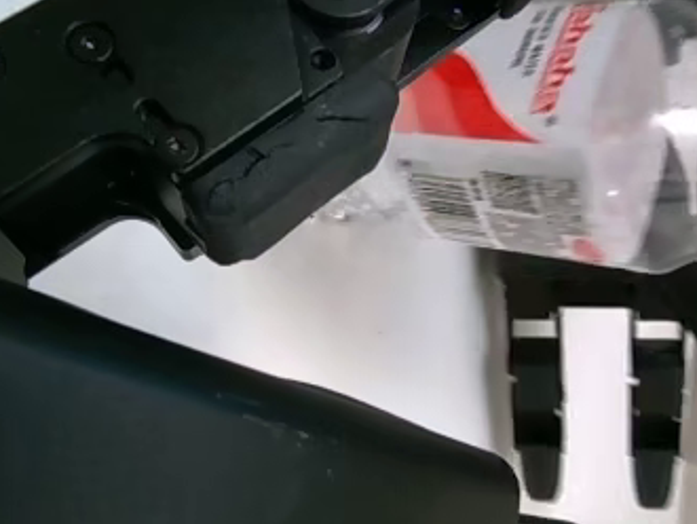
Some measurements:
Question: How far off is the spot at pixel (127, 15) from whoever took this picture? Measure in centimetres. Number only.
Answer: 7.6

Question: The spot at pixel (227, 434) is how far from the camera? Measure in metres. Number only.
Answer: 0.065

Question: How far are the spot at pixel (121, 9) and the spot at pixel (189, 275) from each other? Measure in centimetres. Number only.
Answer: 16.7

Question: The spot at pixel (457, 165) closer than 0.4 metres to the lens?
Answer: yes

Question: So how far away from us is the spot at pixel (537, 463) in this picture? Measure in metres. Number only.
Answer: 0.418

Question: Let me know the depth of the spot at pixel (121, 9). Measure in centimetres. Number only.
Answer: 7.6

